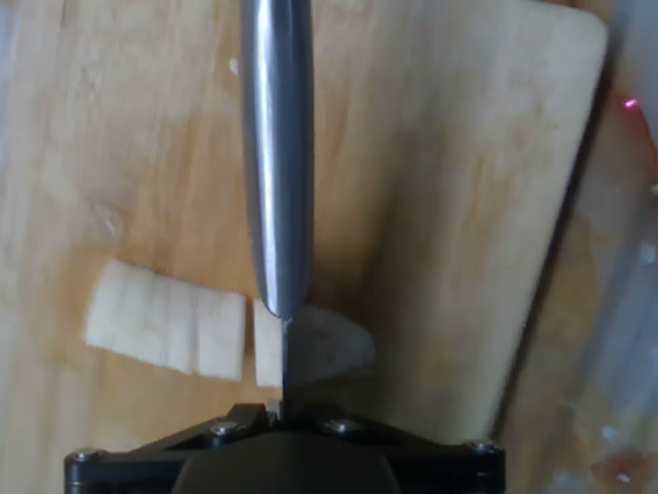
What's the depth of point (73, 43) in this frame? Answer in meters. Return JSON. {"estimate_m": 0.244}
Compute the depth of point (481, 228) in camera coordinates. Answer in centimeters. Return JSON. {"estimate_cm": 26.9}
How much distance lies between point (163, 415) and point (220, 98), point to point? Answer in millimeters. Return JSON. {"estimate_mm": 144}
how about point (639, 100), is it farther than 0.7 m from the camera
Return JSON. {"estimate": false}
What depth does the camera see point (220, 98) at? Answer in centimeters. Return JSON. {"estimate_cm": 25.1}
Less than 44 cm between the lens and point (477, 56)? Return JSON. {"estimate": true}
